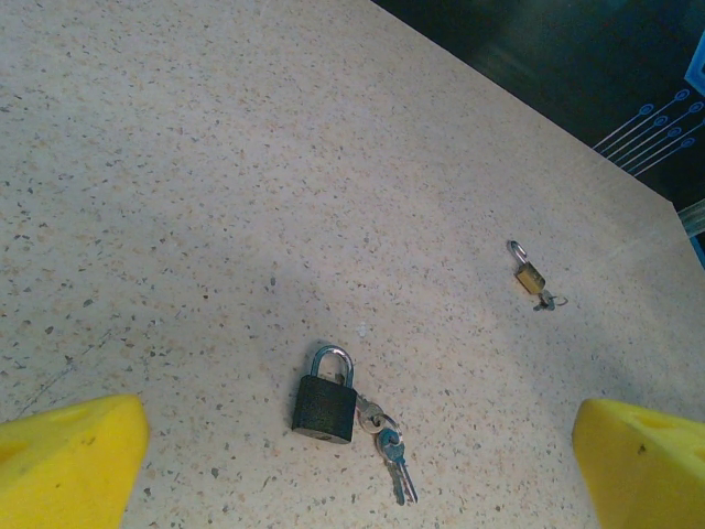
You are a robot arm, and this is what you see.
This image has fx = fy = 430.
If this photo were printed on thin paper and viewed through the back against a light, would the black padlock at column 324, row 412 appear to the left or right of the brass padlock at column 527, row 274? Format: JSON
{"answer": "right"}

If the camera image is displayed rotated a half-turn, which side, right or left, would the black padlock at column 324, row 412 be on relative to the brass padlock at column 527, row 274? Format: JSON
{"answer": "right"}

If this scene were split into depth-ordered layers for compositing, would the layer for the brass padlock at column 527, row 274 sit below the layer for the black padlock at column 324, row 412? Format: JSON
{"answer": "yes"}

